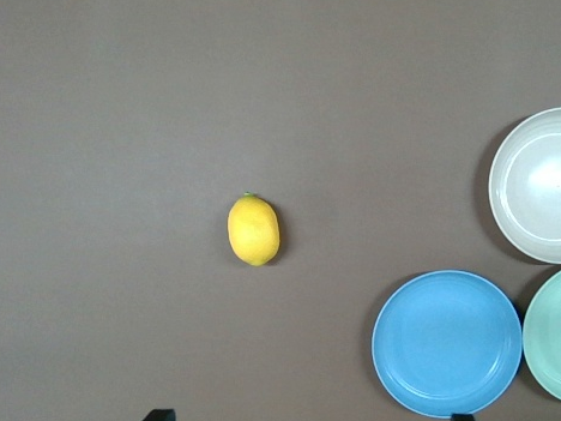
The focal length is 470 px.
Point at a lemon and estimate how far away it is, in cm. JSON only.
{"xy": [252, 222], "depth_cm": 56.0}
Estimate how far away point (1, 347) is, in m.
0.629
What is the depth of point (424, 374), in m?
0.626
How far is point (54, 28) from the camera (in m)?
0.592
